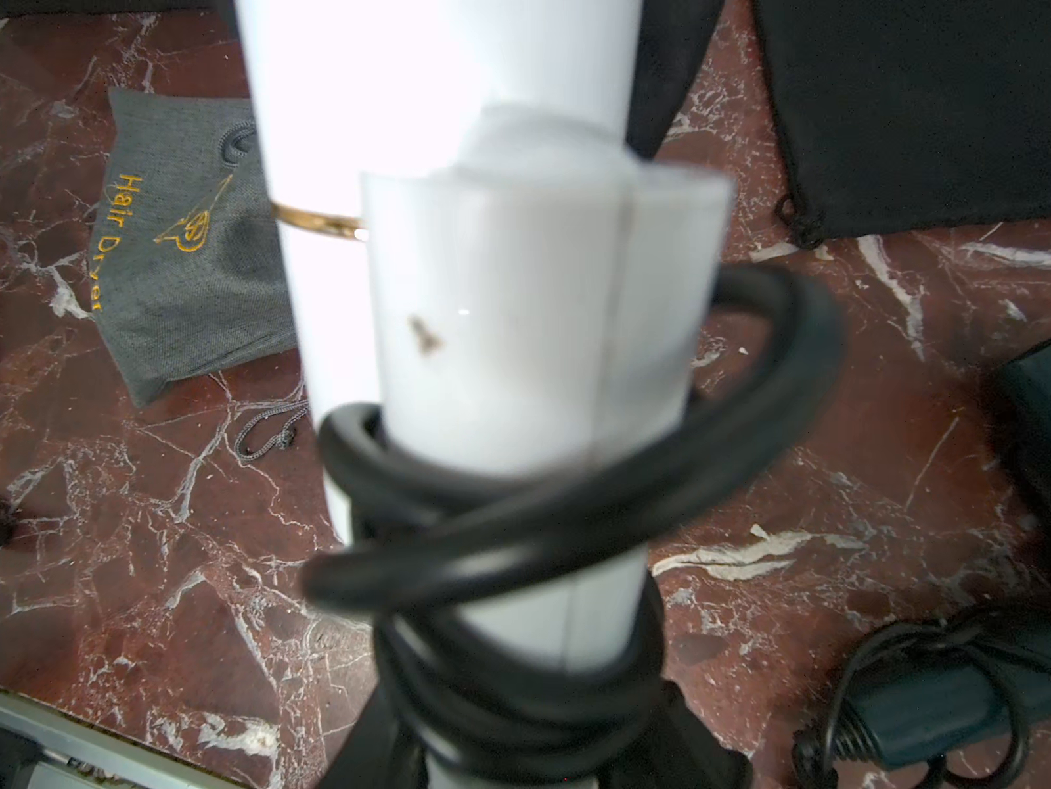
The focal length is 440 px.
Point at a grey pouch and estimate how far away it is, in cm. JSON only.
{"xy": [187, 277], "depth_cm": 24.2}
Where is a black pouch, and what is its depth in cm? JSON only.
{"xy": [953, 110], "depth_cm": 28.0}
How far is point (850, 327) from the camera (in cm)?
27.2
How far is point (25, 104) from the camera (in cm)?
41.2
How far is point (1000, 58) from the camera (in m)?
0.28
